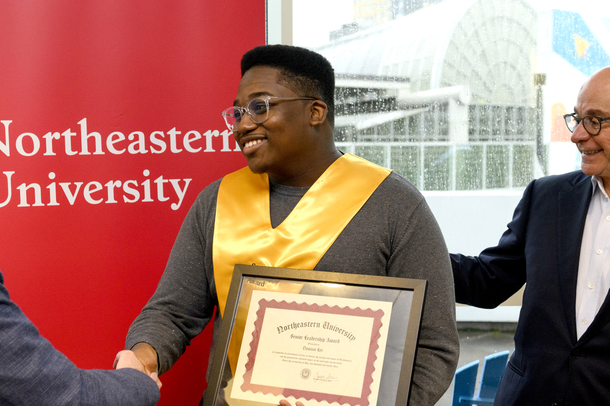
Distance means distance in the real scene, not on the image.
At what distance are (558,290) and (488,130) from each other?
1.30 meters

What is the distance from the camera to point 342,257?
5.31ft

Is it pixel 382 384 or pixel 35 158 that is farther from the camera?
pixel 35 158

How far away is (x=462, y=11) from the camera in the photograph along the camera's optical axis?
307cm

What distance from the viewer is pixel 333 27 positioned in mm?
2967

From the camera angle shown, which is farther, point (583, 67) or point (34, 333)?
point (583, 67)

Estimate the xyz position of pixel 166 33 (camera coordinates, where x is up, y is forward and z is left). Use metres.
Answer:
(0.58, 2.23, 0.47)

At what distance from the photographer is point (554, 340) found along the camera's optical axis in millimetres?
1942

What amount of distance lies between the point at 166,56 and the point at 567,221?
4.61ft

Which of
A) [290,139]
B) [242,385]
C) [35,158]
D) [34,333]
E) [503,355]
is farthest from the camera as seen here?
[503,355]

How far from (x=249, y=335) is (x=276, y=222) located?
356 millimetres

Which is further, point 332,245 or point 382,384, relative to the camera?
point 332,245

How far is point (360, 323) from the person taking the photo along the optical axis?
1438 mm

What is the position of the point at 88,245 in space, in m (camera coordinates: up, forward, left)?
(-0.14, 2.16, 0.74)

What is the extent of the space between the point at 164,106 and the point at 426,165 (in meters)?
1.36

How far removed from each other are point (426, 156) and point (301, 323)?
1.78 meters

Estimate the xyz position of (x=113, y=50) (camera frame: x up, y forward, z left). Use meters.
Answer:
(0.51, 2.17, 0.64)

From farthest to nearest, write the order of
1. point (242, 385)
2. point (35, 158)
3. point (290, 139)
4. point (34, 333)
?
point (35, 158) > point (290, 139) > point (242, 385) > point (34, 333)

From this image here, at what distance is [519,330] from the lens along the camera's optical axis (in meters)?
2.08

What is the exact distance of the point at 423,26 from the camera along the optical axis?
3062 millimetres

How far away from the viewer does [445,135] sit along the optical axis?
121 inches

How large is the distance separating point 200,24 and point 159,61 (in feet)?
0.63

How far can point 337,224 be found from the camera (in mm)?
1658
